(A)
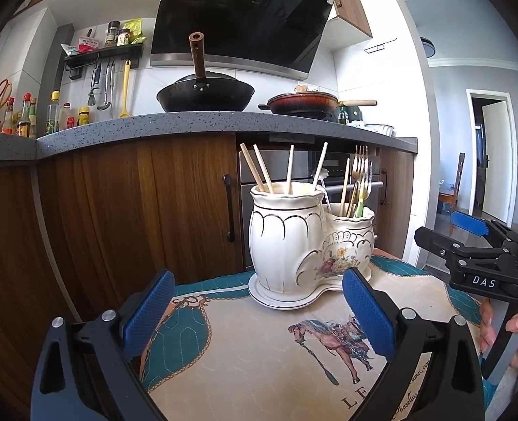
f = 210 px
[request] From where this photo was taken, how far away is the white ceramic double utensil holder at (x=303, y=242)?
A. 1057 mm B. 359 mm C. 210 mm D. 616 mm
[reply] C
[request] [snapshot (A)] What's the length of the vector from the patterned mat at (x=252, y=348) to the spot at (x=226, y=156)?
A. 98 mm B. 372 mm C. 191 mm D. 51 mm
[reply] B
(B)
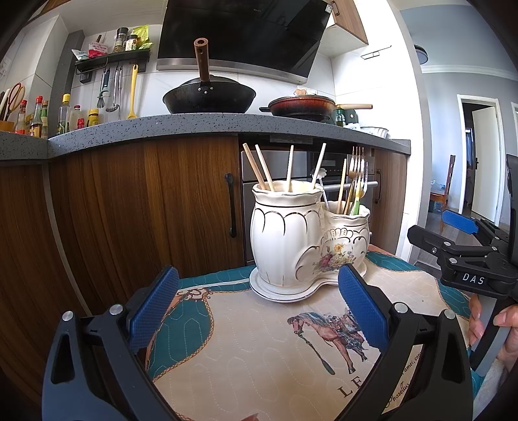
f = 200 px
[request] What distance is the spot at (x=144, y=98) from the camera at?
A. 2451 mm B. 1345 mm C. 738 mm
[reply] C
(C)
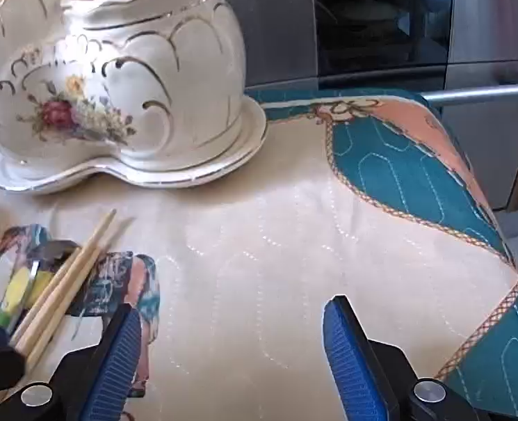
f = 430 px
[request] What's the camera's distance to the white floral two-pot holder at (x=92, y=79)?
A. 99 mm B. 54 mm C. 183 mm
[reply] C
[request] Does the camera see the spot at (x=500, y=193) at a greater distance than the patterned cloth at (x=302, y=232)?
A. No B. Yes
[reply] B
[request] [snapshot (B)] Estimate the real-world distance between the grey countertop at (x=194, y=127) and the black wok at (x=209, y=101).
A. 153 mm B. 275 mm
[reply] B
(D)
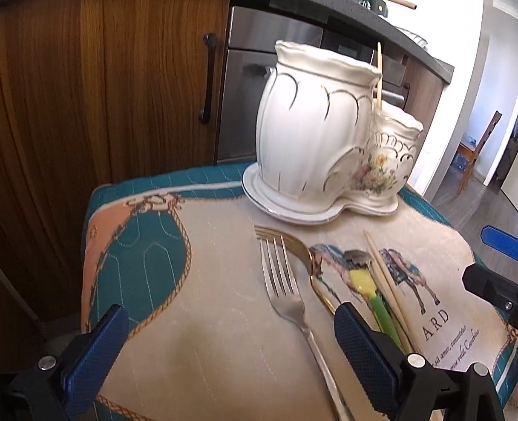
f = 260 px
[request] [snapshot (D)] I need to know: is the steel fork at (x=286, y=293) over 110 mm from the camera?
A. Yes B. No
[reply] A
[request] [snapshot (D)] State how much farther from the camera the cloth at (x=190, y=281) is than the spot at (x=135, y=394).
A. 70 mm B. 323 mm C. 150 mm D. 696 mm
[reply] A
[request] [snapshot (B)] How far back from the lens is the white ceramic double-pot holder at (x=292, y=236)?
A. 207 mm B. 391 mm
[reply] A
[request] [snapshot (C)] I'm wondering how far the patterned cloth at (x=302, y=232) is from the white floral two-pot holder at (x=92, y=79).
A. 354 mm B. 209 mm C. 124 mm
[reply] C
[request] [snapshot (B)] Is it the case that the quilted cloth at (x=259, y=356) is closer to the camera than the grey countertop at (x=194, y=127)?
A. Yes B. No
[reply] A
